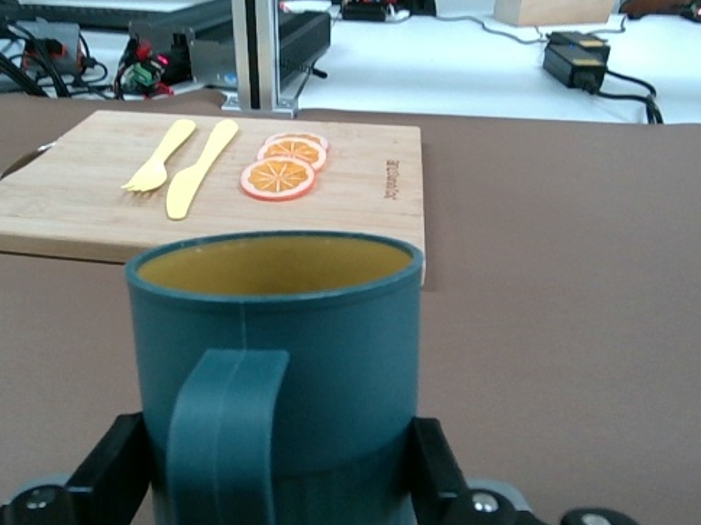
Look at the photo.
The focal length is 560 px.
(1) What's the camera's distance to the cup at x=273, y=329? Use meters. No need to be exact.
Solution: I'd estimate 0.12 m.
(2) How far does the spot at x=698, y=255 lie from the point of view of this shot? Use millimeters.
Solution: The depth is 399 mm.
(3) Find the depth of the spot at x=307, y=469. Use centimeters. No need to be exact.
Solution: Maybe 12 cm.
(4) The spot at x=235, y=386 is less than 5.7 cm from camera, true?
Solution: No
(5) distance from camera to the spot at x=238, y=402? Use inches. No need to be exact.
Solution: Somewhere near 4 in.
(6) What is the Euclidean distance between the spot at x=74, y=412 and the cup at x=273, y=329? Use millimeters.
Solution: It's about 193 mm.
